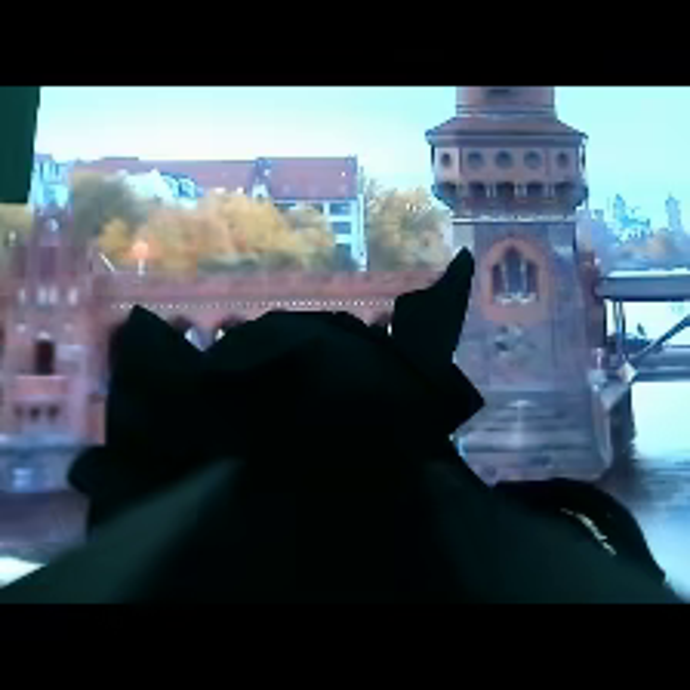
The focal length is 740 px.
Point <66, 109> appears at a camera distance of 50.0 centimetres.
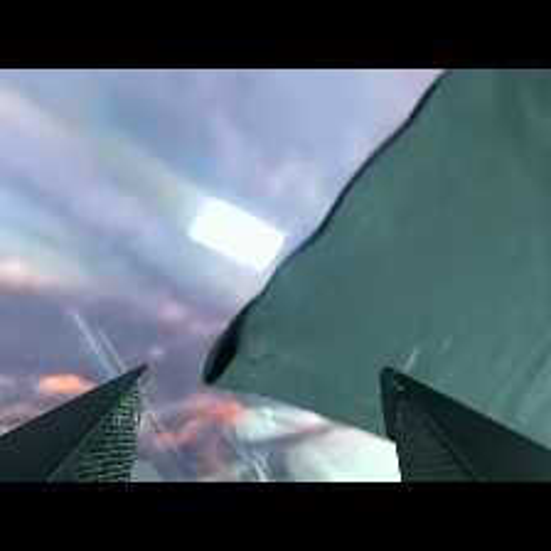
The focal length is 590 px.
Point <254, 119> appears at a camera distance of 19.9 centimetres.
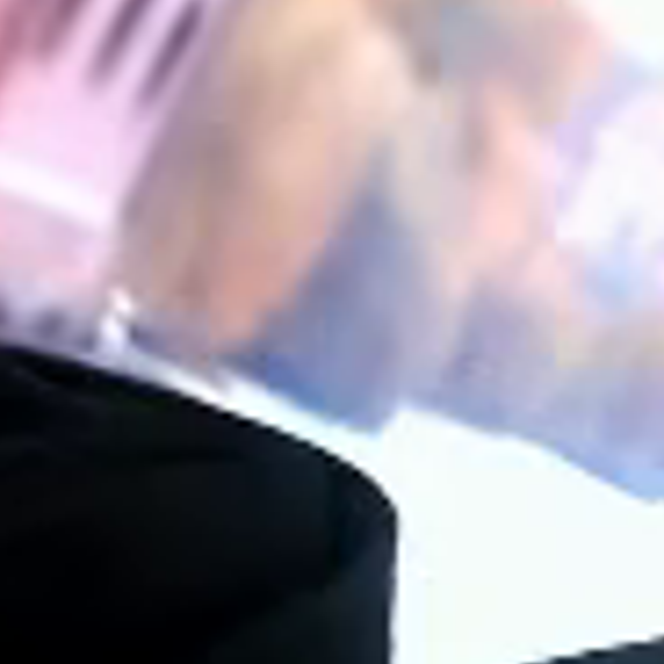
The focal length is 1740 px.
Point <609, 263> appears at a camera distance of 31.4 centimetres.
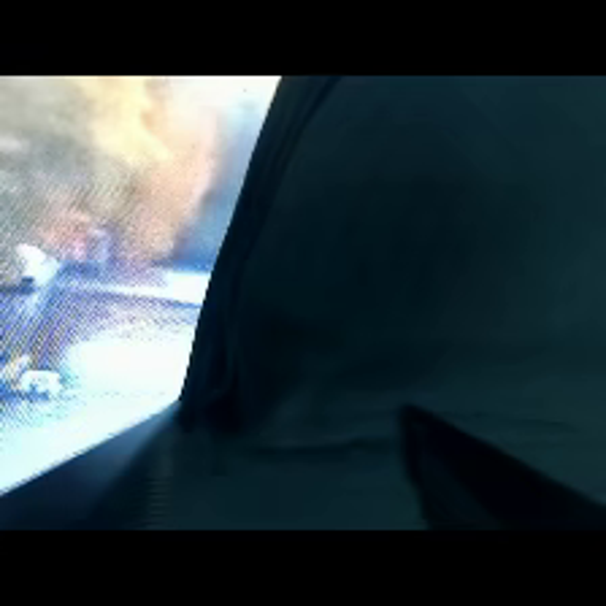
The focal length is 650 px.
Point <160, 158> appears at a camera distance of 16.7 centimetres.
